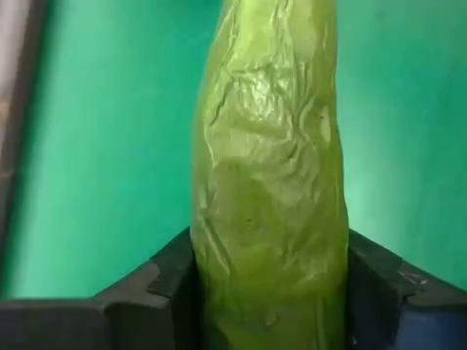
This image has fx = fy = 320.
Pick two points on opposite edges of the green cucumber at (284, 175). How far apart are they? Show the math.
Physical size ≈ 3.8 cm
Edge pixels: (192, 175), (342, 175)
Size in the image = 342 - 192 = 150 px
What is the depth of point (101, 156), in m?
0.291
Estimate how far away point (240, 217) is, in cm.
7.3
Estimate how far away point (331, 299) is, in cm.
7.4
